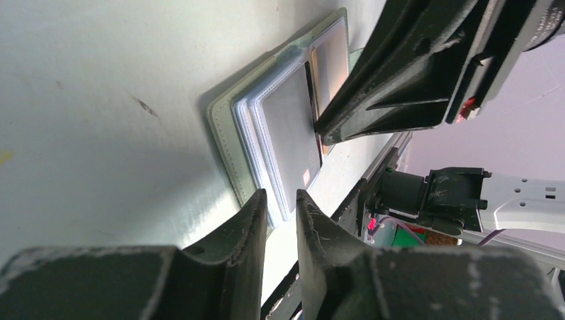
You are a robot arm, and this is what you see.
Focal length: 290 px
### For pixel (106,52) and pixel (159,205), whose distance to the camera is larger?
pixel (159,205)

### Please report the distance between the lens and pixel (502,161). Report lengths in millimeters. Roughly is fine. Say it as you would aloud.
six hundred forty-two millimetres

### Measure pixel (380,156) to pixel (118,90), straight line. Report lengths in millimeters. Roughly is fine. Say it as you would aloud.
four hundred thirty millimetres

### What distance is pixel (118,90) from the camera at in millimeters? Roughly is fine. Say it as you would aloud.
ninety-five millimetres

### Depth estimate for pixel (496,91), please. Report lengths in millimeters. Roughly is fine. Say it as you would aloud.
one hundred sixty-nine millimetres

